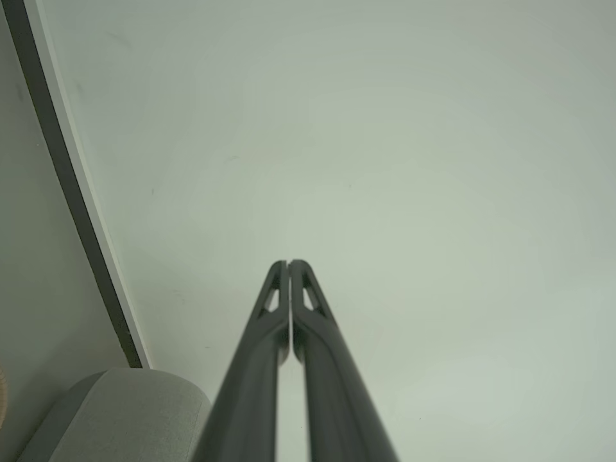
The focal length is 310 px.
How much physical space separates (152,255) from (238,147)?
341 millimetres

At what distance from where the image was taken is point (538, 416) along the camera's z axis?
105.5 centimetres

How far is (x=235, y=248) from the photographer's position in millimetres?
712

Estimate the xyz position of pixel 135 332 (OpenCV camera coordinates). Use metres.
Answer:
(-0.479, 0.282, 0.818)

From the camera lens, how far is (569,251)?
736 millimetres

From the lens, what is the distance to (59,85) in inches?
20.88

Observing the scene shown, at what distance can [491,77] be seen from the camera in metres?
0.57

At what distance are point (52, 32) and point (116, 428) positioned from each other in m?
0.71

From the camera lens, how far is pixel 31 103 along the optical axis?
1.769ft

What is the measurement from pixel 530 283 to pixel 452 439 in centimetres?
71.2

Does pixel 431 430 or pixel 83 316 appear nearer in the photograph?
pixel 83 316

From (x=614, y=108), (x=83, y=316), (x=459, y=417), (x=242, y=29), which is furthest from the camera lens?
(x=459, y=417)

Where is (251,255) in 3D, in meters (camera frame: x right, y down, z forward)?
(-0.132, 0.058, 0.722)

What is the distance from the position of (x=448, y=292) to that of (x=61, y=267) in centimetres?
89.6

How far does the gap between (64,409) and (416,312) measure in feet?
2.69

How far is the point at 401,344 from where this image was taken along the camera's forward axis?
87.3 centimetres

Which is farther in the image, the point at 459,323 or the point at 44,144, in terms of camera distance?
the point at 459,323

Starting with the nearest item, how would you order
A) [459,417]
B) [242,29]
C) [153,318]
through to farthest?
[242,29], [153,318], [459,417]

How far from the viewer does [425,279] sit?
0.77 meters

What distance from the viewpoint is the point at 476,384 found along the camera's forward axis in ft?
3.16

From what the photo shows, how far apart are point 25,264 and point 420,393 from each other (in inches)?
42.91

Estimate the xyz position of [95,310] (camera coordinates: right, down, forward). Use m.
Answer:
(-0.537, 0.203, 0.736)

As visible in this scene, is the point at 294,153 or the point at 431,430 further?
the point at 431,430
